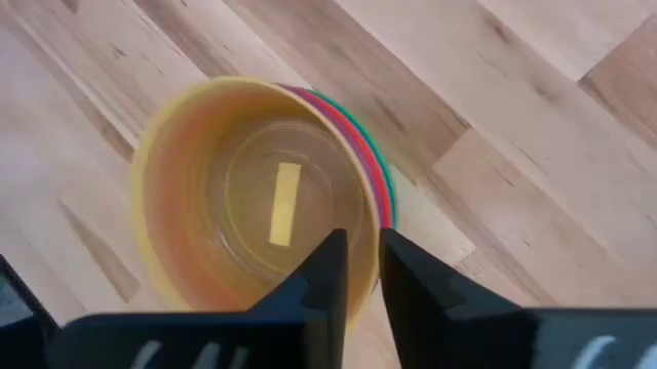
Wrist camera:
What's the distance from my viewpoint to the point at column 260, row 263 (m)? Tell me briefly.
About 0.154 meters.
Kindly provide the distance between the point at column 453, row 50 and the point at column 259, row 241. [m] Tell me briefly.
They're about 0.136 meters apart.
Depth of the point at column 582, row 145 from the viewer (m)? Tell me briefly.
0.157 meters, roughly.
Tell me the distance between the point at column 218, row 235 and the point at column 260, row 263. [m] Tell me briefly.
My estimate is 0.024 meters.
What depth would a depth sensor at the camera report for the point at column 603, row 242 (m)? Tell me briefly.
Close to 0.161 meters.
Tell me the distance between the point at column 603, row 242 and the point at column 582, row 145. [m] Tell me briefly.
Approximately 0.049 meters.
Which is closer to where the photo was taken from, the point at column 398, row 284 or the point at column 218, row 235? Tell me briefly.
The point at column 398, row 284 is closer to the camera.
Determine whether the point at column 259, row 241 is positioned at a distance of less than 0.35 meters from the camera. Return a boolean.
True
